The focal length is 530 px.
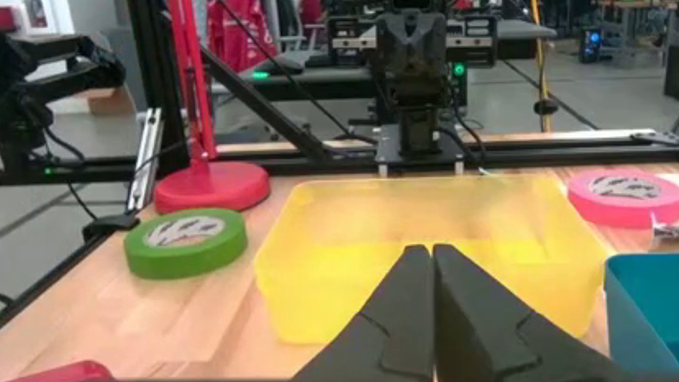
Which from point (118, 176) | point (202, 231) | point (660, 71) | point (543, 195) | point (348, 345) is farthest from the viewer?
point (660, 71)

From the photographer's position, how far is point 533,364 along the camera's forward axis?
0.060 metres

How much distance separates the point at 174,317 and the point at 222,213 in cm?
16.7

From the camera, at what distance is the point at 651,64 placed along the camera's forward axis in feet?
19.848

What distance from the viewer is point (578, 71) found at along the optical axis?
6140 millimetres

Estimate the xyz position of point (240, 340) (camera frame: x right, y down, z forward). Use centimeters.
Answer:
(-7.6, 11.5, 42.1)

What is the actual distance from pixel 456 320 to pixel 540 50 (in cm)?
127.3

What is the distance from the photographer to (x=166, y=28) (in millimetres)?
730

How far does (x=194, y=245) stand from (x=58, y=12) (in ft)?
18.896

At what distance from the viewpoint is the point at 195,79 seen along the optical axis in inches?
26.23

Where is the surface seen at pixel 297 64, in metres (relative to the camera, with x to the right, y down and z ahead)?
(-0.100, -0.311, 1.315)

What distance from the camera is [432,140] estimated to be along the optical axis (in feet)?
2.458

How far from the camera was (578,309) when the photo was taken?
372 millimetres

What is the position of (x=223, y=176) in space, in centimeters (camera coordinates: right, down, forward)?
(-15.1, -2.0, 71.7)

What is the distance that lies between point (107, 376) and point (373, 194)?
1.007ft

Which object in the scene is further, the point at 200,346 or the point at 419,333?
the point at 200,346

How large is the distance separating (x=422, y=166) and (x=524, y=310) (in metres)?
0.679

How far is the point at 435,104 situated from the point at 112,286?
17.86 inches

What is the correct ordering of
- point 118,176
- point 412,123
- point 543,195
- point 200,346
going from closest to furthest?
point 200,346, point 543,195, point 412,123, point 118,176

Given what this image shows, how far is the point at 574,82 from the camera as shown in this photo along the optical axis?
560.8 centimetres

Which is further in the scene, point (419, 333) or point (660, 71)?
point (660, 71)

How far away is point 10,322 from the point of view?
1.559 ft

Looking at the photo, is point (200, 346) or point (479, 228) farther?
point (479, 228)
